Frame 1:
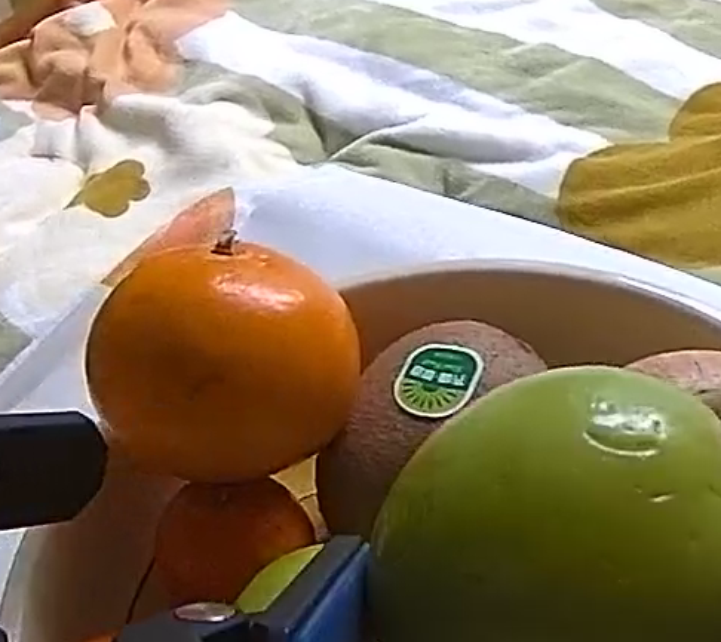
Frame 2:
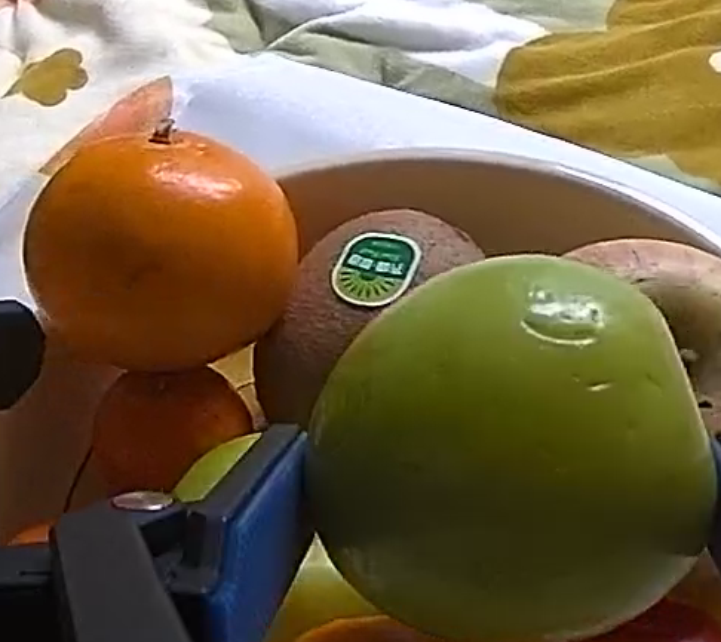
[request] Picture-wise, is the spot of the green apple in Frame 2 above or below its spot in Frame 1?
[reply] Above.
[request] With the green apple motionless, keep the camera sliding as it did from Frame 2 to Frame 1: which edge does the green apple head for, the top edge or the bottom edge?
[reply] The bottom edge.
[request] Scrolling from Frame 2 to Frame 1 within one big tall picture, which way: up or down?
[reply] Up.
